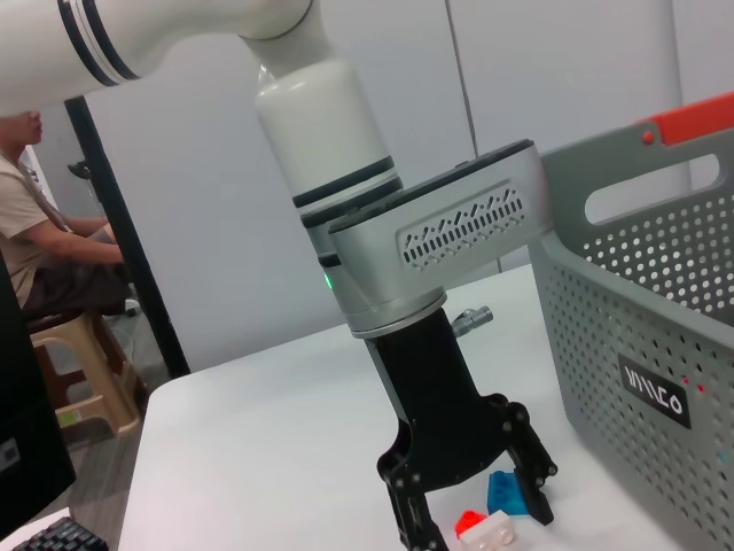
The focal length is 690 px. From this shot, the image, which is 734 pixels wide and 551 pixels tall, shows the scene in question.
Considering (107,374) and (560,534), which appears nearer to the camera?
(560,534)

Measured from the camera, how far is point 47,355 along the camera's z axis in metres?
2.63

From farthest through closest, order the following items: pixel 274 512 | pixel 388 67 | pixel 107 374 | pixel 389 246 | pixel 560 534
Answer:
pixel 107 374, pixel 388 67, pixel 274 512, pixel 560 534, pixel 389 246

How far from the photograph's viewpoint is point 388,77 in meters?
0.74

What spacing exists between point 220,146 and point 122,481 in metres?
1.59

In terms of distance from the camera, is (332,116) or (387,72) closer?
(332,116)

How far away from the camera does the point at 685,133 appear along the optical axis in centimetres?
50.2

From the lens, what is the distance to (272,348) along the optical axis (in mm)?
792

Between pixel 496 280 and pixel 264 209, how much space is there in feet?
0.91

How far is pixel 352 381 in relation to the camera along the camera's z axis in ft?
2.17

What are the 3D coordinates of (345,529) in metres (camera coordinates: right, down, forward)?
(-0.019, 0.168, 0.470)

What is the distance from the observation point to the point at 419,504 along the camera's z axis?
1.229 feet

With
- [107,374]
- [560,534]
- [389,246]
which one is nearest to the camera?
[389,246]

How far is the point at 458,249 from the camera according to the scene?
354 mm

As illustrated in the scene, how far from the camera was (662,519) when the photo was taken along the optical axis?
1.258 ft

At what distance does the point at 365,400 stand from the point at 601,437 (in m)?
0.24

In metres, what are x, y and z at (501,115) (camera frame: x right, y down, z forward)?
(0.142, -0.183, 0.775)

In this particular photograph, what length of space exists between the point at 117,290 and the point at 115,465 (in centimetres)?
60.4

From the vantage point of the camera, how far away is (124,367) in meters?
2.54

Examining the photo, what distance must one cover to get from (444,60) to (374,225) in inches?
18.25

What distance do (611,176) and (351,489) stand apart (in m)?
0.29

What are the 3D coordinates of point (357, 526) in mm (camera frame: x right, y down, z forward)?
(-11, 165, 469)

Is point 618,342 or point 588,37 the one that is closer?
point 618,342
